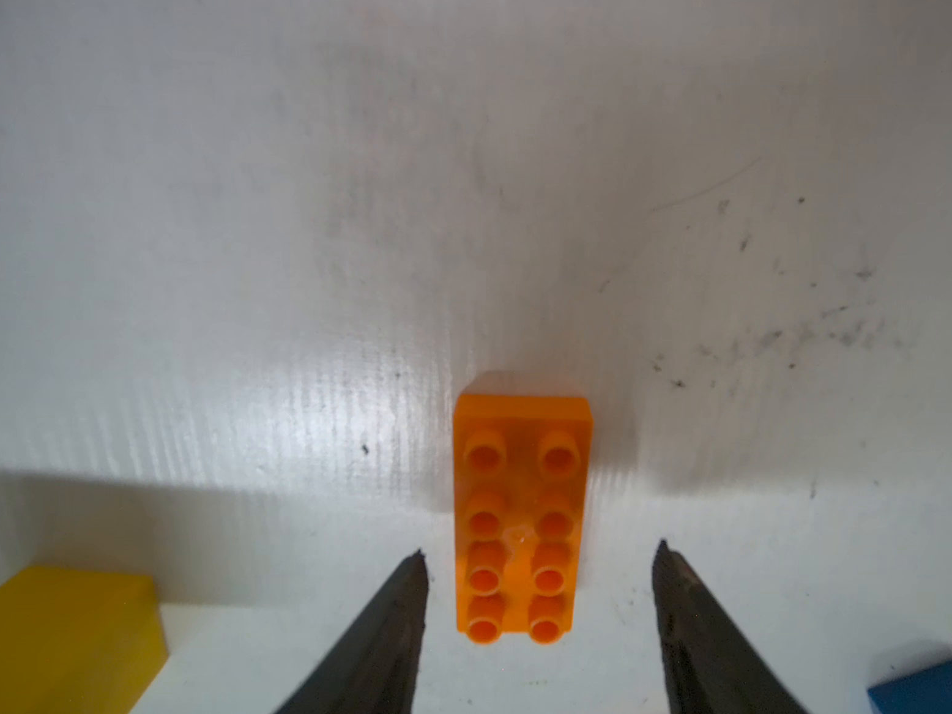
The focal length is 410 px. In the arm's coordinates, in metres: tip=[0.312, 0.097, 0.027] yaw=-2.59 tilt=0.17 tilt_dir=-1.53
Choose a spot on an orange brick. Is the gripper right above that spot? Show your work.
Orange brick: pixel (522, 439)
Where the gripper would land: (531, 572)
Gap right in the image ≈ -0.002 m
Gap up in the image ≈ 0.032 m
Image right, in the arm's axes = (cos(yaw), sin(yaw)) = (cos(-2.59), sin(-2.59)) = (-0.852, -0.524)
Image up, in the arm's axes = (-sin(yaw), cos(yaw)) = (0.524, -0.852)
Move = gap right × image right + gap up × image up = -0.002 × (-0.852, -0.524) + 0.032 × (0.524, -0.852) = (0.018, -0.026) m
New position = tip + move = (0.312, 0.097) + (0.018, -0.026) = (0.330, 0.071) m
Length of the move = √(0.018² + (-0.026)²) = 0.032 m
Lined up (within 0.02 m)? 0.032 ≥ 0.02, so no
